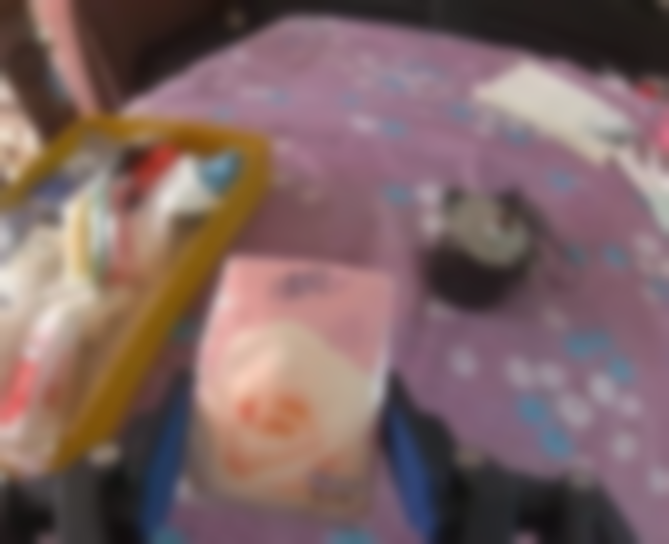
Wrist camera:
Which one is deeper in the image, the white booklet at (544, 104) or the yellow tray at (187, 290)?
white booklet
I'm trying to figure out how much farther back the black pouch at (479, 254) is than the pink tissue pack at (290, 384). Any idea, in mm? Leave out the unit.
123
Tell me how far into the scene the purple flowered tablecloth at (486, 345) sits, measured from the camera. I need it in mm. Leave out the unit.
243
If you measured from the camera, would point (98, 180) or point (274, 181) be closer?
point (98, 180)
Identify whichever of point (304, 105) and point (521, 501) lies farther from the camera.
point (304, 105)
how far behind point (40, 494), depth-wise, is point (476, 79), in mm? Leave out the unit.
433
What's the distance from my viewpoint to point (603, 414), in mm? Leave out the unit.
207
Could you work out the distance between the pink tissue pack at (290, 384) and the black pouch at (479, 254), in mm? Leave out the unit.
162
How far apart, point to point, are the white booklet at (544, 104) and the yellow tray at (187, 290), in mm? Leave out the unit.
488
